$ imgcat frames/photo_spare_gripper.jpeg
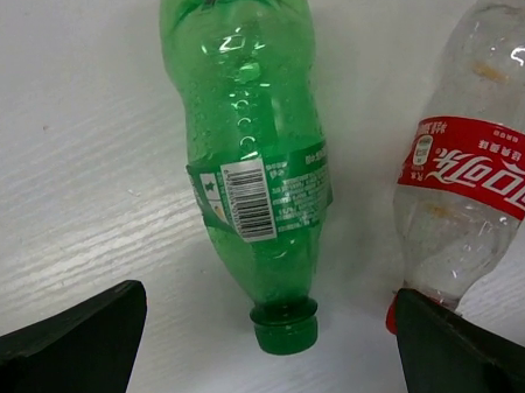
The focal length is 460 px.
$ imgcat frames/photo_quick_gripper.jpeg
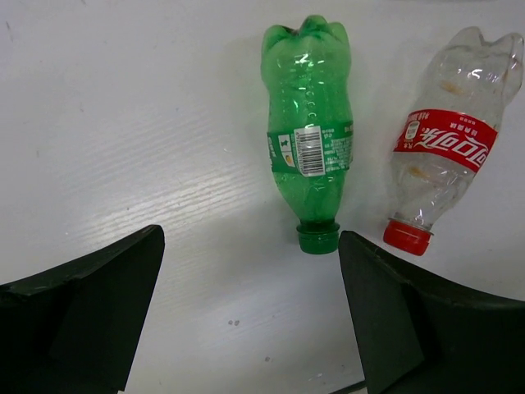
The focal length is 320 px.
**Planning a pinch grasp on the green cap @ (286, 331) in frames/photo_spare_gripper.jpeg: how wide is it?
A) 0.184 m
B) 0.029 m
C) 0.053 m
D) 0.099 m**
B

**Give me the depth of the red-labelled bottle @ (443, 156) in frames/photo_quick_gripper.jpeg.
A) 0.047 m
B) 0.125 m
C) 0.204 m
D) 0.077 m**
C

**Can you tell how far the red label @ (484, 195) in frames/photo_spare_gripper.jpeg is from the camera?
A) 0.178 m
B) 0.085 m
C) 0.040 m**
A

